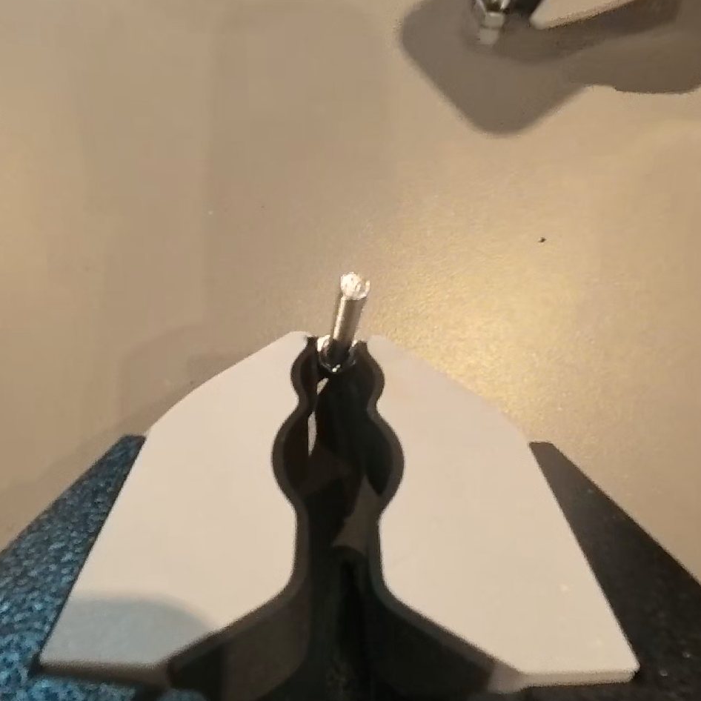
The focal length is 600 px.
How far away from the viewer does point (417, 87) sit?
173 mm

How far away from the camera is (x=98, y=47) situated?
16.6 cm

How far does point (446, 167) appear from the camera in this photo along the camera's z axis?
16.7cm

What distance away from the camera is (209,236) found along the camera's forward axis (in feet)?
0.505

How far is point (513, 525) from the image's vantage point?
0.080 meters

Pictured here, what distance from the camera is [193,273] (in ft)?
0.494

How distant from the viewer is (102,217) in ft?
0.499

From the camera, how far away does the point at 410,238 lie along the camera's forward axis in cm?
16.0

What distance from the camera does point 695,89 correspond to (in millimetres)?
182
